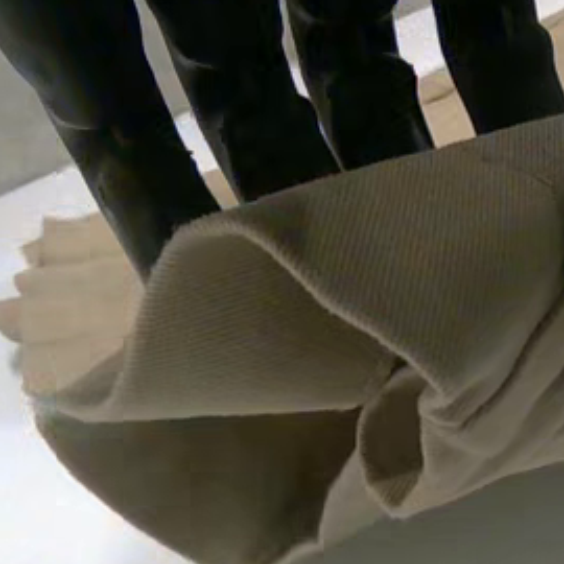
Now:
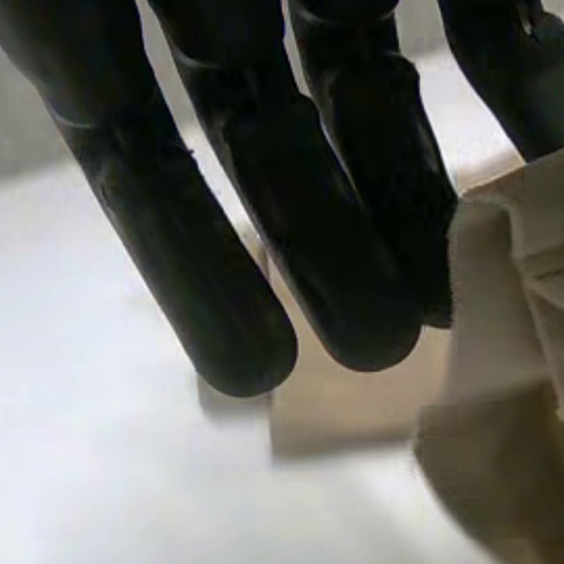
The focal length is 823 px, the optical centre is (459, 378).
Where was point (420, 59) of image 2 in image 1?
hidden
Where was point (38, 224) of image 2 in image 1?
out of view
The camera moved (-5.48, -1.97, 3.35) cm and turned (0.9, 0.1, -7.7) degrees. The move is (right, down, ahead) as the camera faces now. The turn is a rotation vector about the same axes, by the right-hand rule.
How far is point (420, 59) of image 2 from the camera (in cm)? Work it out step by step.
In image 1: hidden, so can't triangulate
Depth: about 77.4 cm
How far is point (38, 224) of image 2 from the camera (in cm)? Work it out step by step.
In image 1: out of view, so can't triangulate
Depth: about 55.7 cm
